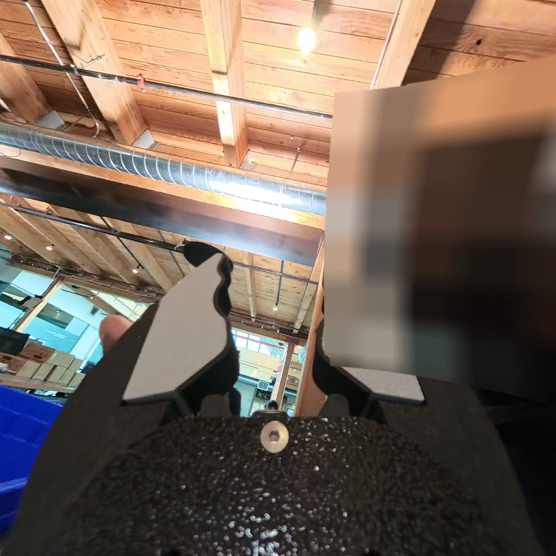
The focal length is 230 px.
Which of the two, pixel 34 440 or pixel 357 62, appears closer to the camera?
pixel 34 440

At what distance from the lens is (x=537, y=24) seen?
144.2 cm

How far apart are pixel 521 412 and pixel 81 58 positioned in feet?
10.522

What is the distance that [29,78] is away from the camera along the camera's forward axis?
8.406ft

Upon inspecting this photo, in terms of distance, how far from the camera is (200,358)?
69 mm

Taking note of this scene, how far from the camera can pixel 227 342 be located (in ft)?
0.242

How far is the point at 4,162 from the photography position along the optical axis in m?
2.911

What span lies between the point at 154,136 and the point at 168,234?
1946 mm

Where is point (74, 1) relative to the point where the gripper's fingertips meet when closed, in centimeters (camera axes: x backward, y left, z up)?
(-162.5, 154.3, 208.3)

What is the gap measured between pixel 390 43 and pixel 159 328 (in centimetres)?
230.1

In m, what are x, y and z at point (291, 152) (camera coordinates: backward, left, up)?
(-2.544, -0.150, 1.366)

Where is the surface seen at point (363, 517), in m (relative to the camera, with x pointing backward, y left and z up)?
(-0.039, -0.014, -0.040)

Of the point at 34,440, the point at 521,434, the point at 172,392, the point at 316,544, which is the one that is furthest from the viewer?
the point at 34,440

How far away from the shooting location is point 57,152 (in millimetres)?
2313

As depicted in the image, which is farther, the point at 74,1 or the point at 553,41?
the point at 74,1

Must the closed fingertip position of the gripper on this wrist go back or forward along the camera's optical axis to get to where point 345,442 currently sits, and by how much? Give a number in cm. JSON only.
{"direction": "back", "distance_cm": 9.5}

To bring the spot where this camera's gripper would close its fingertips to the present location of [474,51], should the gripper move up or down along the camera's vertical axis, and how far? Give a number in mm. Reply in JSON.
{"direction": "up", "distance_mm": 1545}

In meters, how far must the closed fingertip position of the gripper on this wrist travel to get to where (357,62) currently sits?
2.421

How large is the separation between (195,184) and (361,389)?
2433 millimetres

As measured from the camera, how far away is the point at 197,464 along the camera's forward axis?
1.76 inches

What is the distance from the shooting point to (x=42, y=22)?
2.125 meters

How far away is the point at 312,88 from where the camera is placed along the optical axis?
2.018 meters

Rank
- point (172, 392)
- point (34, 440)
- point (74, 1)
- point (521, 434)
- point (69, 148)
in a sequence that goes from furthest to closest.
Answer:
point (69, 148) > point (74, 1) > point (34, 440) > point (521, 434) > point (172, 392)

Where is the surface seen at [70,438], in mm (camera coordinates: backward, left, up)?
(-52, 46, -36)

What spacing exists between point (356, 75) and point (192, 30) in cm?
138.5

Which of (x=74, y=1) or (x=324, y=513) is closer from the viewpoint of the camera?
(x=324, y=513)

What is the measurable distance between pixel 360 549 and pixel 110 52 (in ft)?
10.908
